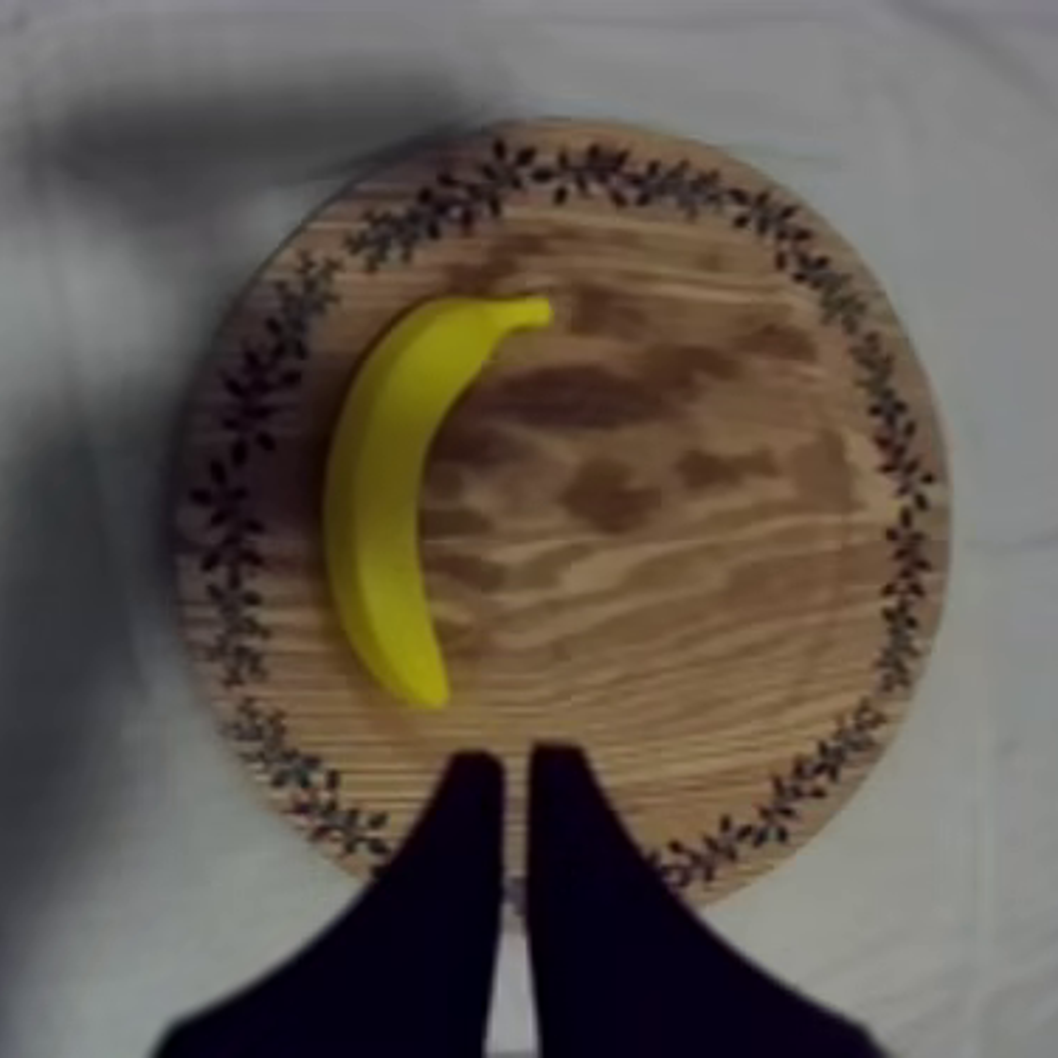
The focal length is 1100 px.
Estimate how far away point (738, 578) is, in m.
0.417
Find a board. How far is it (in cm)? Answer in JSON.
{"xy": [707, 564], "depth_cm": 41.2}
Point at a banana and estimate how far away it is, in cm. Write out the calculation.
Pixel: (395, 499)
Edge pixels: (363, 664), (464, 298)
Apparent span = √((464 - 363)² + (664 - 298)²) = 380 px
Real span ≈ 12.5 cm
Depth = focal length × real span / apparent span = 1100 × 12.5 / 380 = 36.2 cm
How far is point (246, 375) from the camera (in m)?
0.348
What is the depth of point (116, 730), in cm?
35.1
